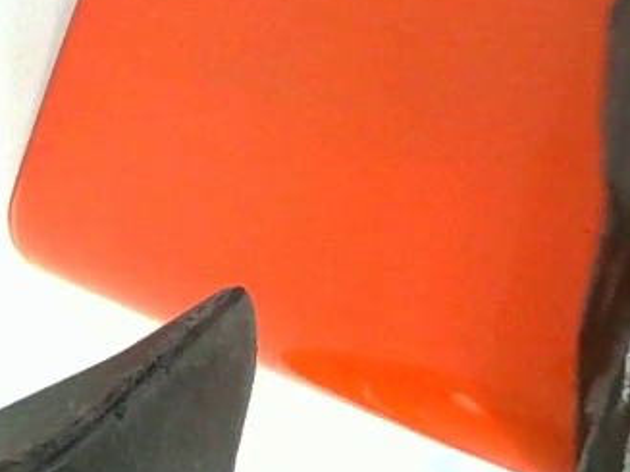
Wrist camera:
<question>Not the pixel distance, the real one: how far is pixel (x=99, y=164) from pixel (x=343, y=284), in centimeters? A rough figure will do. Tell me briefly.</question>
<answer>distance from pixel (x=99, y=164) to pixel (x=343, y=284) is roughly 12 cm</answer>
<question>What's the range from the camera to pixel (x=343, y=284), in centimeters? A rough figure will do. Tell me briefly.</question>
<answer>The camera sees pixel (x=343, y=284) at a depth of 23 cm.</answer>
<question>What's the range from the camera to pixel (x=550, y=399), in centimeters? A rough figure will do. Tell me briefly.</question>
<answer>Pixel (x=550, y=399) sits 19 cm from the camera.</answer>
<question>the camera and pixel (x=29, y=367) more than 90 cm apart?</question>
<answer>No.</answer>
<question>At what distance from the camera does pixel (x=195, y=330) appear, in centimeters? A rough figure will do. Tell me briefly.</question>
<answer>The camera is separated from pixel (x=195, y=330) by 13 cm.</answer>
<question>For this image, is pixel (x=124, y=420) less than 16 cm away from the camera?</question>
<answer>Yes.</answer>
